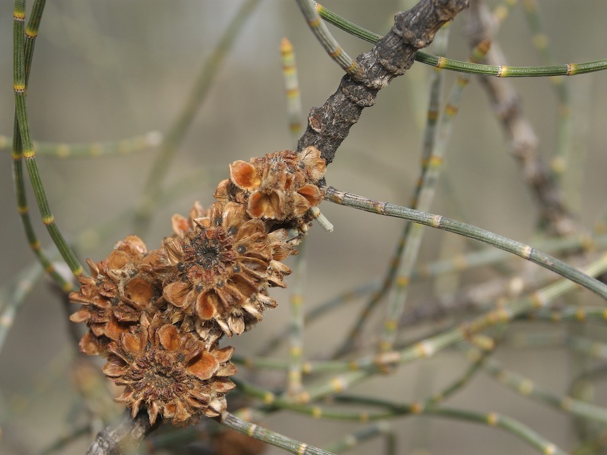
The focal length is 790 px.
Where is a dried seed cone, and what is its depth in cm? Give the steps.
Pixel: (224, 269)
Opposite edges: (172, 312), (283, 229)
Span in the image = √((283 - 172)² + (312 - 229)²) = 139 px
Actual span ≈ 1.3 cm
Depth = focal length × actual span / span in the image = 790 × 1.3 / 139 = 7.4 cm
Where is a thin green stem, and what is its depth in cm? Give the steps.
Pixel: (407, 227)
Opposite edges: (343, 355), (448, 23)
Span in the image = √((448 - 343)² + (355 - 23)²) = 348 px
Actual span ≈ 4.7 cm
Depth = focal length × actual span / span in the image = 790 × 4.7 / 348 = 10.7 cm
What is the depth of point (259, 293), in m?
0.08
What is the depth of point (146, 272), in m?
0.08
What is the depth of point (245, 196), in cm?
7.8
